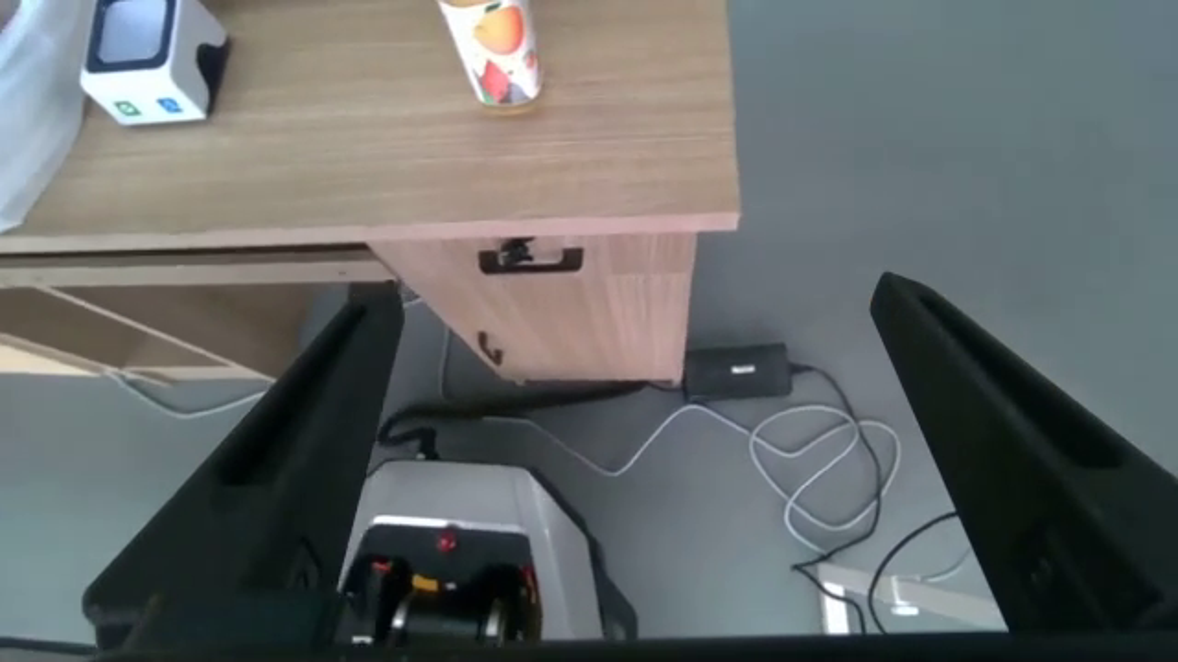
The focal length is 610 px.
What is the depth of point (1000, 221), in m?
1.27
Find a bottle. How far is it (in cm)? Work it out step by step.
Pixel: (492, 30)
Endpoints: (461, 59), (535, 46)
Size in pixels = sqrt((535 - 461)**2 + (59 - 46)**2) = 75 px
Real size ~ 6.2 cm
Distance from the camera = focal length * real size / size in pixels = 610 * 6.2 / 75 = 50.4 cm
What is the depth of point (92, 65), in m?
0.56
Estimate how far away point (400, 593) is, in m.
0.91
